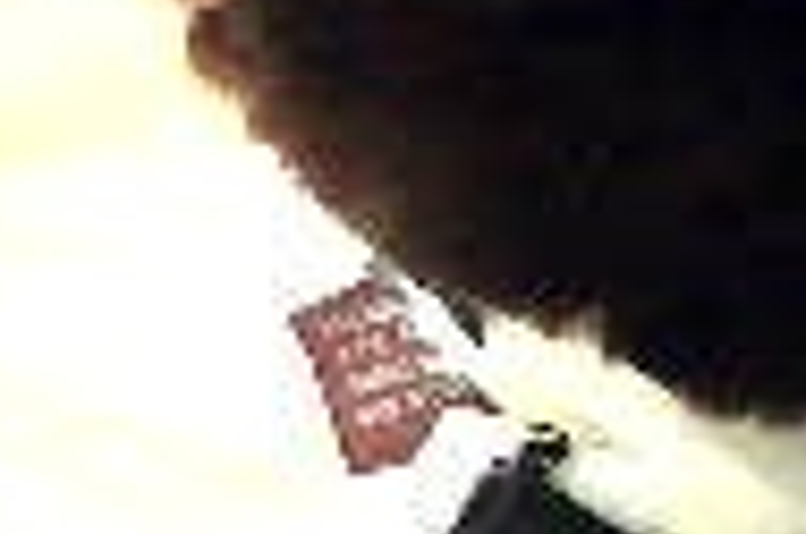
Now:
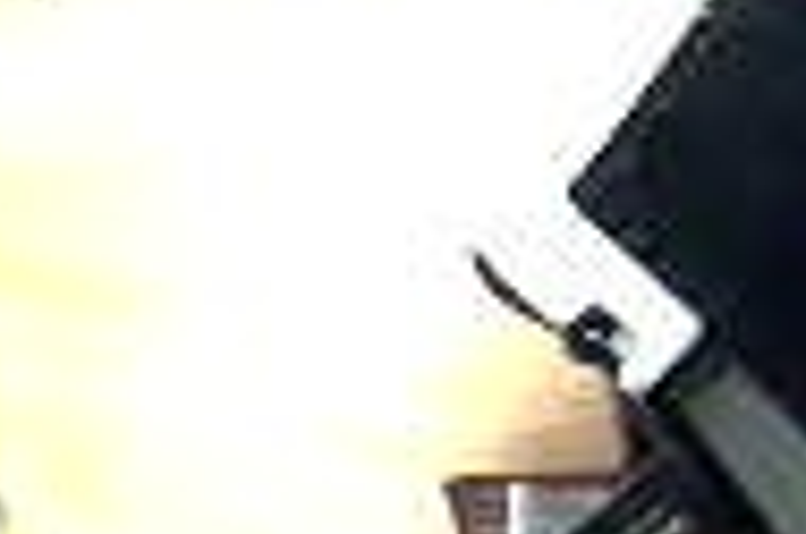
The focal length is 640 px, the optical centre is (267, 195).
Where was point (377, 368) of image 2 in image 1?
[87, 150]
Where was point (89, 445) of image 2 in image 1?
out of view
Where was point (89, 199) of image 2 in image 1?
out of view
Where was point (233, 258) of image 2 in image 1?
out of view
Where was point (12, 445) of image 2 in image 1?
out of view
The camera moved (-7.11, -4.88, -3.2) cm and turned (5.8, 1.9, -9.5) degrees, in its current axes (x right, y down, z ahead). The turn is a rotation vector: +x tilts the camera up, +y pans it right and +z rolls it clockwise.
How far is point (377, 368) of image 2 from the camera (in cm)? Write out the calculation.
In image 1: (87, 150)
Lens distortion: small
Without the rotation = (87, 150) rotated by (-5.8, -1.9, 9.5) degrees = (69, 183)
Parallax in x = 69 − 377 = -308 px
Pixels from centre = 69 − 267 = -198 px
Depth = (focal length × move right − pixels from centre × move ahead) / parallax = (640 × (-7.11) − (-198) × (-3.2)) / (-308) = (-4550.4 − 633.6) / (-308) = -5184 / (-308) = 16.8 cm
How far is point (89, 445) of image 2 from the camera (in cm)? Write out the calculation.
In image 1: out of view, so can't triangulate
Depth ≈ 22.4 cm
